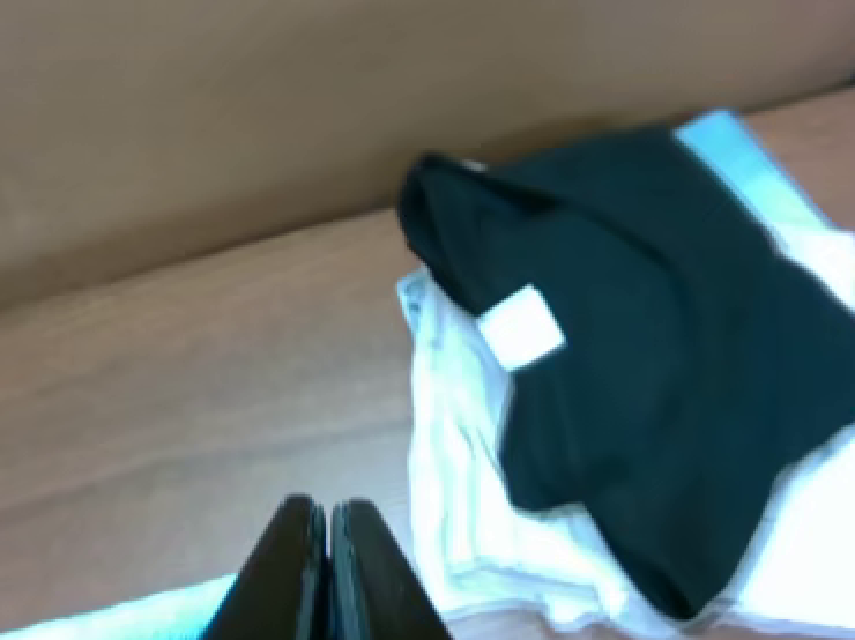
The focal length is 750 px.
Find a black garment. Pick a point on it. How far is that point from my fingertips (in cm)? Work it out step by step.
Where the fingertips would meet: pixel (324, 539), depth ≈ 9.5 cm
Black garment: pixel (715, 368), depth ≈ 35.8 cm
Ahead = object depth - fingertip depth = 35.8 - 9.5 = 26.3 cm
Right of the fingertips ≈ 18.7 cm
Down from the fingertips ≈ 1.5 cm
Straight-line distance = √(ahead² + right² + down²) = √(26.3² + 18.7² + 1.5²) = 32.3 cm
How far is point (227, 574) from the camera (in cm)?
47.1
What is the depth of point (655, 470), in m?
0.330
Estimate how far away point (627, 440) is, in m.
0.332
